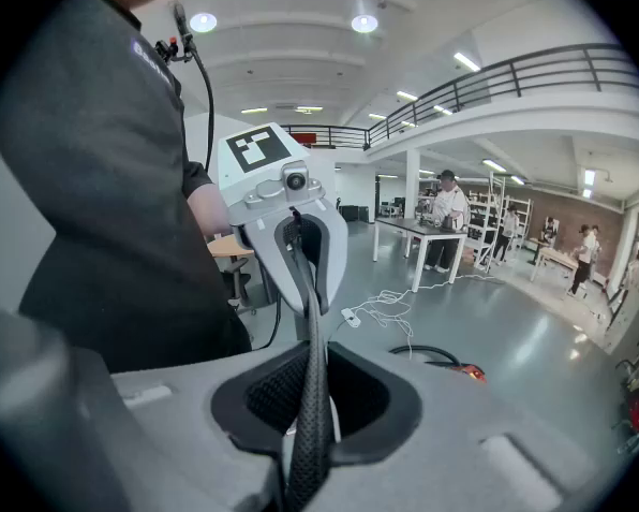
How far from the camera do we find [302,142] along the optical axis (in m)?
4.365

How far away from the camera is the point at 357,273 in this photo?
2080 millimetres

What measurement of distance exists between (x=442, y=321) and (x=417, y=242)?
2591 millimetres

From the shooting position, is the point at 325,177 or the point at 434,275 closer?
the point at 434,275

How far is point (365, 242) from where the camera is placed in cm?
349.4

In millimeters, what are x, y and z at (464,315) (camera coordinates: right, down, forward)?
(1352, 546, 1151)

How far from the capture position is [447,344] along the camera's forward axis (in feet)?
2.997

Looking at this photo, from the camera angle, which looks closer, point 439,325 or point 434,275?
point 439,325

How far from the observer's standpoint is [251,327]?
1.238 m

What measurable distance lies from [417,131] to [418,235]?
8.879 ft

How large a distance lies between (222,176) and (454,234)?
1.940 m

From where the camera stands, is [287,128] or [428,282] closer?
[428,282]

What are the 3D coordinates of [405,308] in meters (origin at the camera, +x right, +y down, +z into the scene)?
(0.797, 0.484, 1.350)

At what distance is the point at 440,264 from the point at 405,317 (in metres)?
1.379

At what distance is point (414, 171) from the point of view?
9.910ft

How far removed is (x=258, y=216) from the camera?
159 millimetres

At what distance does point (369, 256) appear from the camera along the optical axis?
2669 millimetres

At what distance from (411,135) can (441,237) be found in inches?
109.93

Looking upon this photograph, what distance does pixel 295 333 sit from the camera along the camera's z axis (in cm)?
118.8

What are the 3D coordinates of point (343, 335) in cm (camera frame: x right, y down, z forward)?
(18.0, 59.5, 113.1)

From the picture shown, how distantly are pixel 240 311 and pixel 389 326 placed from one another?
1.273 m

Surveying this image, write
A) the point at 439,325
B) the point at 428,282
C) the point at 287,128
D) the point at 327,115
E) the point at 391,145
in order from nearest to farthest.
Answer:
the point at 439,325, the point at 428,282, the point at 391,145, the point at 287,128, the point at 327,115

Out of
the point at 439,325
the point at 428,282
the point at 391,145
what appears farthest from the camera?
the point at 391,145
